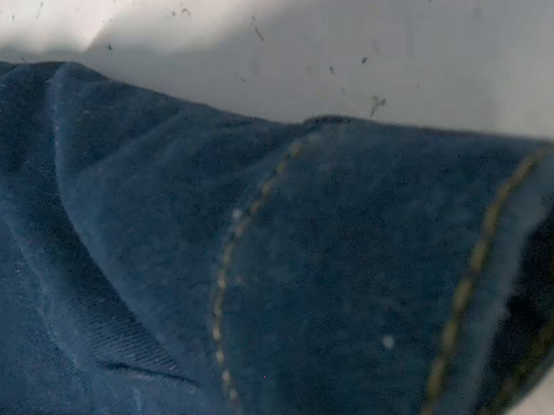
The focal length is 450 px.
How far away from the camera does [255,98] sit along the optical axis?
15.6 centimetres

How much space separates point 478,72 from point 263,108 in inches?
2.75

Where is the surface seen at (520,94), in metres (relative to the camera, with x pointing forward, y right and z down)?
(0.106, 0.061, -0.026)

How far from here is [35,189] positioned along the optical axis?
190mm

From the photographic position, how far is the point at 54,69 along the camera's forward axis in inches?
8.05

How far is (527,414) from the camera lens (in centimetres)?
11.0

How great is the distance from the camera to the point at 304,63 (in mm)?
143

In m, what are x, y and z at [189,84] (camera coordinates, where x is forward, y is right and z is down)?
(0.174, -0.030, -0.041)

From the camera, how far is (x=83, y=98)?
0.582ft

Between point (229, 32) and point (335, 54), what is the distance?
4.3cm

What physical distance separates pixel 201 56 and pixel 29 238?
0.09 meters

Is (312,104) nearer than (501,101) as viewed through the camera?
No

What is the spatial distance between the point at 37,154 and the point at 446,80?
0.16 m

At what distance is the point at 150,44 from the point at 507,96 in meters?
0.13

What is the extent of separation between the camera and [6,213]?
19.4cm

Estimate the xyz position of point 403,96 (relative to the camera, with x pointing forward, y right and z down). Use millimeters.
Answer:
(125, 36, -29)

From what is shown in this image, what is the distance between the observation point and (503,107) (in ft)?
0.36

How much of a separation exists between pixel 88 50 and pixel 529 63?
17.7cm

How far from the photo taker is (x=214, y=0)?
0.16 metres
